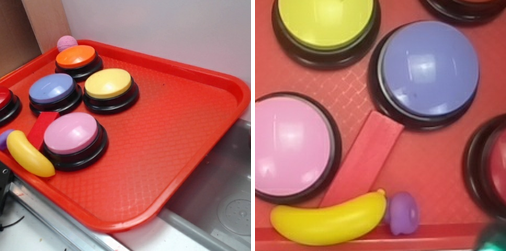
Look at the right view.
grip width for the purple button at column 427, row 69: 76 millimetres.
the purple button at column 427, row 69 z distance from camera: 262 millimetres.
